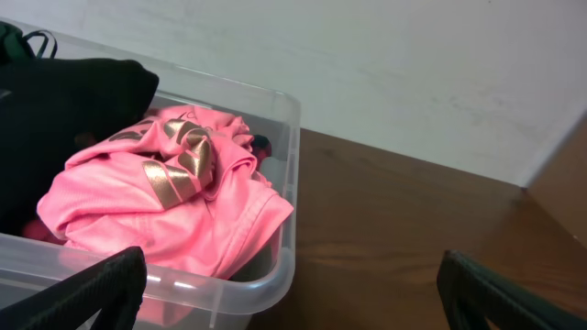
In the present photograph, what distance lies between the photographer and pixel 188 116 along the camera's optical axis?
0.840 feet

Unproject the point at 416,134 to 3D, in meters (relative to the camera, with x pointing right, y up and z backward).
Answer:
(0.266, 0.062, -0.627)

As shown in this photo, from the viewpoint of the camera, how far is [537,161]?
0.653m

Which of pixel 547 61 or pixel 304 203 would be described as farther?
pixel 547 61

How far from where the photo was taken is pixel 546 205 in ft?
2.030

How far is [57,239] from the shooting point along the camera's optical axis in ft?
0.515

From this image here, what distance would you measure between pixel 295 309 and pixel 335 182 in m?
0.244

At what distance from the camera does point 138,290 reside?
92 millimetres

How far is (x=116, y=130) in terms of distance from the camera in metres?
0.206

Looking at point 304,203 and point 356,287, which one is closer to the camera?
point 356,287

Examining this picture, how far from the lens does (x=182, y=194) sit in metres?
0.161

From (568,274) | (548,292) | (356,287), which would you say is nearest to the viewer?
(356,287)

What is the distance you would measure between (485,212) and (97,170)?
0.597 meters

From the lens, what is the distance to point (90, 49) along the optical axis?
0.322 metres

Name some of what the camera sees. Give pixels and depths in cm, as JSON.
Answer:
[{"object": "pink garment", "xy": [165, 206], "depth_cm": 15.8}, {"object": "pale wall", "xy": [413, 64], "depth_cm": 55.7}]

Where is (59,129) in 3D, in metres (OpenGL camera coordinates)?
(-0.141, 0.021, -0.180)

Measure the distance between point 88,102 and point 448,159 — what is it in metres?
0.666

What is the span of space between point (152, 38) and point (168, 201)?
481 millimetres
